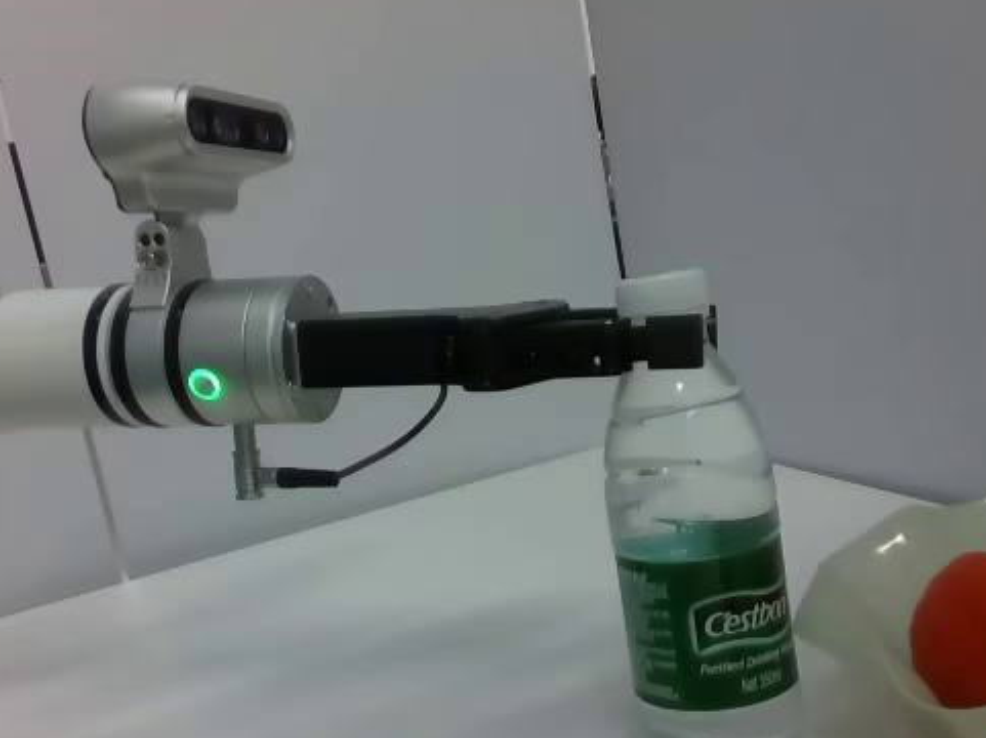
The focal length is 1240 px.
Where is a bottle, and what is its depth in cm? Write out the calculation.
Position in the image: (687, 490)
Endpoints: (620, 580), (781, 559)
Size in pixels = √((781 - 620)² + (580 - 559)²) = 162 px
Physical size ≈ 5.4 cm
Distance = focal length × physical size / size in pixels = 1240 × 5.4 / 162 = 41.3 cm
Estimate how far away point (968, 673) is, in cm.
41.5
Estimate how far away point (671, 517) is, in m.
0.41
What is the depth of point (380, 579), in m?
0.74
